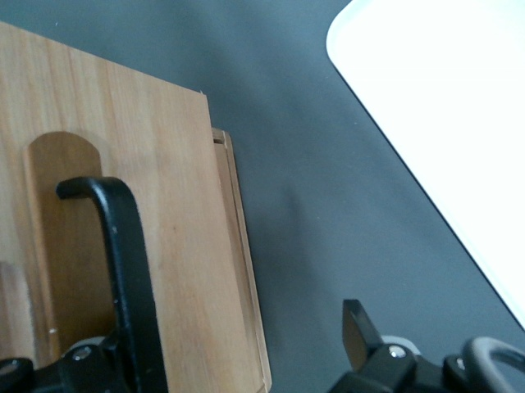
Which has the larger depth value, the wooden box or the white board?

The white board.

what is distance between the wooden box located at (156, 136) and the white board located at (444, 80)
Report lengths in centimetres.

25.7 cm.

